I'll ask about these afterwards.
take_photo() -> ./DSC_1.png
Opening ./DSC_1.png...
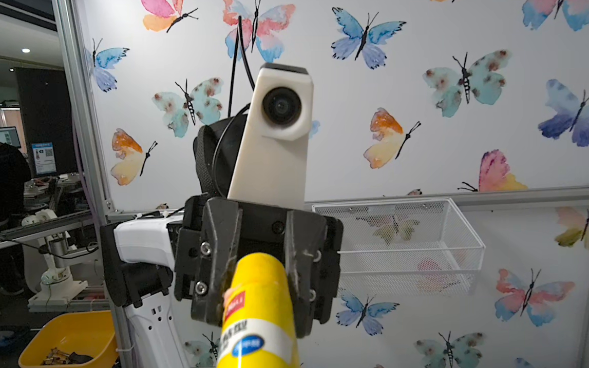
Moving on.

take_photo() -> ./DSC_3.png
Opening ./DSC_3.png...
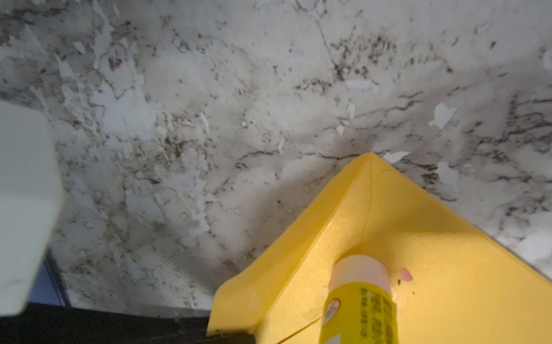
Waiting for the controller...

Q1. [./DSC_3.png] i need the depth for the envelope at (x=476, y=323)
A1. About 127mm

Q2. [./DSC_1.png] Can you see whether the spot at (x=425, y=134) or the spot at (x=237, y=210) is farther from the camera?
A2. The spot at (x=425, y=134)

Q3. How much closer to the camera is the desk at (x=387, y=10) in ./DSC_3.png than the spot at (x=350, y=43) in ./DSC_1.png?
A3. 613mm

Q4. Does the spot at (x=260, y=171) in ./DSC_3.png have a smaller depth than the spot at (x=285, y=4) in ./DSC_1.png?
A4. Yes

